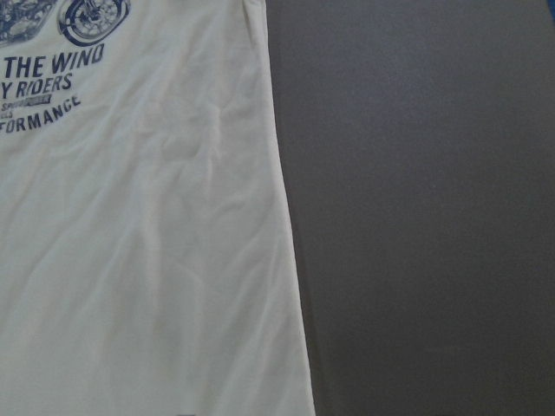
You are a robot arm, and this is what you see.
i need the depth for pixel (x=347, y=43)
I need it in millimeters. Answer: Approximately 242 mm.
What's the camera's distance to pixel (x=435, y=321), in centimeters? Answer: Approximately 18.0 cm.
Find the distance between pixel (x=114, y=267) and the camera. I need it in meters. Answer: Approximately 0.207 m.
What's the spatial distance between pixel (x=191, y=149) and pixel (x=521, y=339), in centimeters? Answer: Approximately 18.7 cm.
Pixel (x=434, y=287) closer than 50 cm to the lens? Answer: Yep.
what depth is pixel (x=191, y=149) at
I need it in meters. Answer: Approximately 0.227 m.
